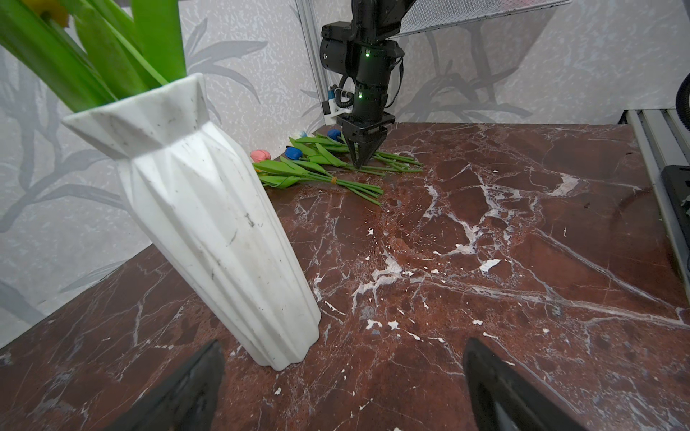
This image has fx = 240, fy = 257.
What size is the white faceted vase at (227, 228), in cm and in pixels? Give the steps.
Actual span ≈ 23.5 cm
Opposite edges: (131, 97), (312, 343)
Span in pixels = √((312 − 131)² + (343 − 97)²) = 305 px
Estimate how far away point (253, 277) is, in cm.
18.1
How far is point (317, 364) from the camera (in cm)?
24.3
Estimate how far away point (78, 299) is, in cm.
40.3
